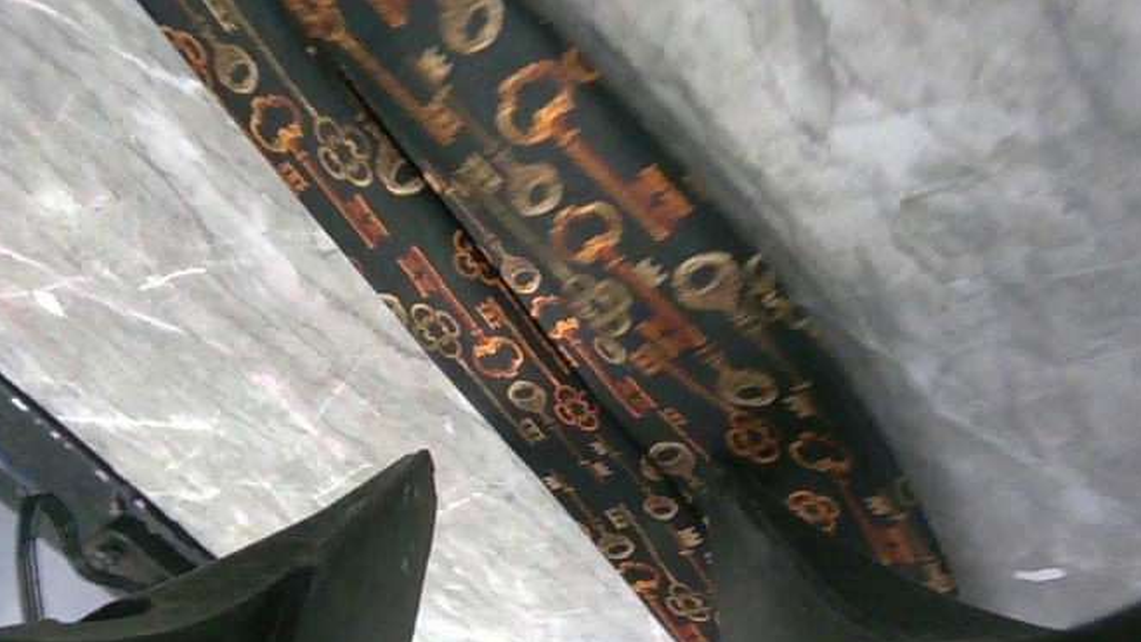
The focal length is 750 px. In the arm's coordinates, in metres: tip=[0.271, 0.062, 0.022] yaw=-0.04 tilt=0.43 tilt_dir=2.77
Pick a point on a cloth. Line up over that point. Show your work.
Cloth: pixel (609, 323)
Spot straight below the gripper: (574, 461)
Offset right in the image ≈ 0.006 m
Offset up in the image ≈ 0.034 m
Image right, in the arm's axes = (cos(yaw), sin(yaw)) = (cos(-0.04), sin(-0.04)) = (0.999, -0.040)
Image up, in the arm's axes = (-sin(yaw), cos(yaw)) = (0.040, 0.999)
Move = offset right × image right + offset up × image up = 0.006 × (0.999, -0.040) + 0.034 × (0.040, 0.999) = (0.007, 0.034) m
New position = tip + move = (0.271, 0.062) + (0.007, 0.034) = (0.278, 0.096) m
Distance to move = √(0.007² + 0.034²) = 0.035 m
Lined up before the move (within 0.02 m)? 0.035 ≥ 0.02, so no
